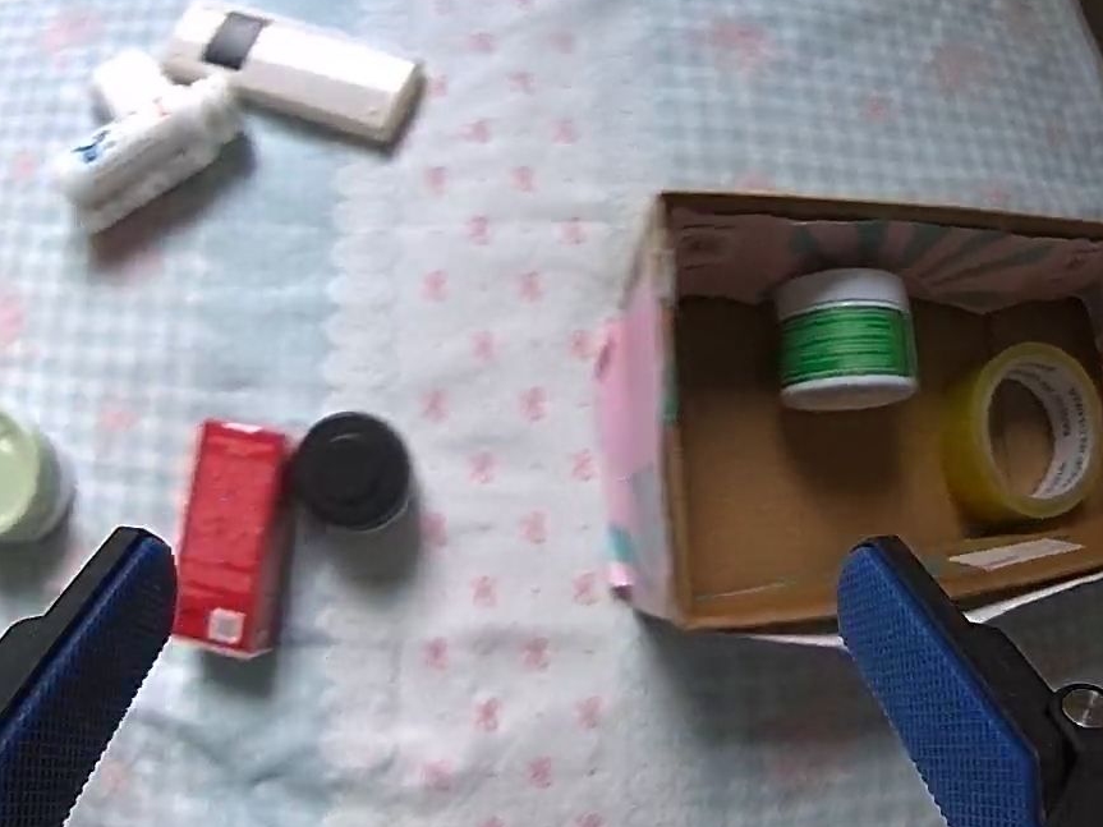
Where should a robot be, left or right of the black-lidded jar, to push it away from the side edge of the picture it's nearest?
left
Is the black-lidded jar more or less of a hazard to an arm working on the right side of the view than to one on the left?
less
